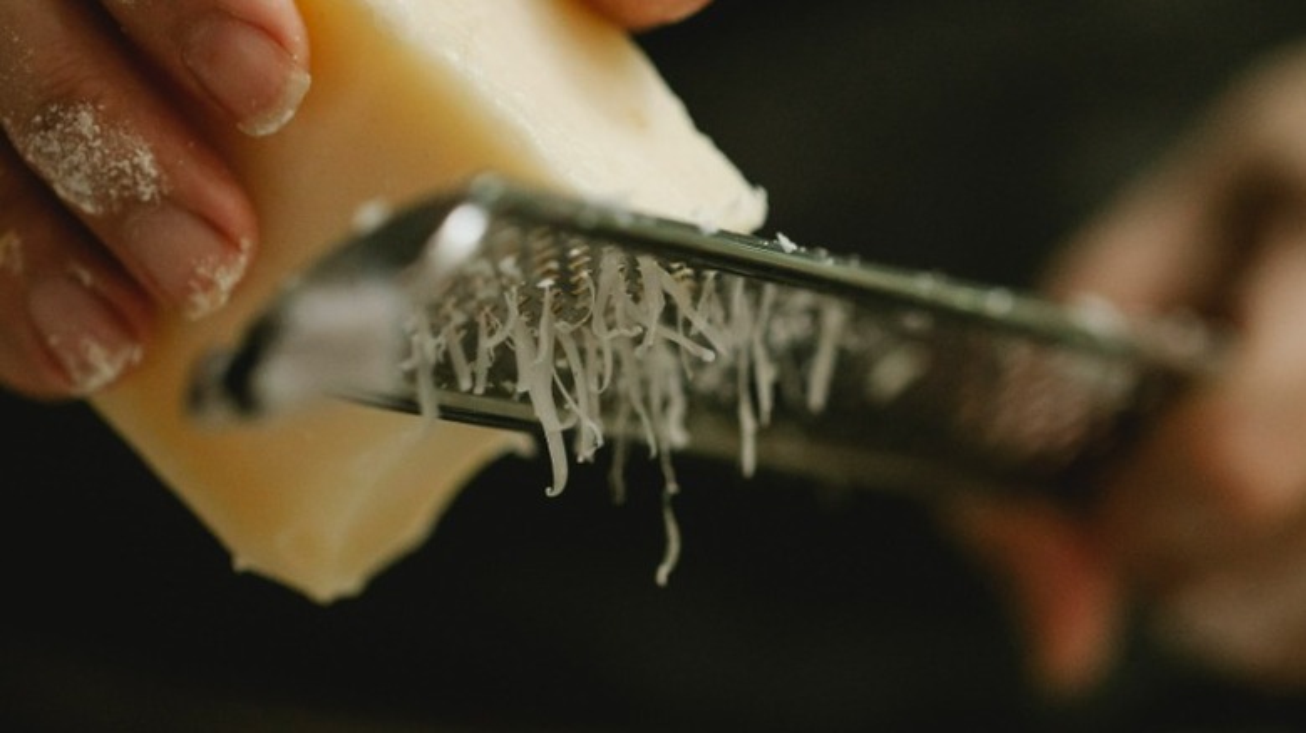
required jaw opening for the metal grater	29 mm
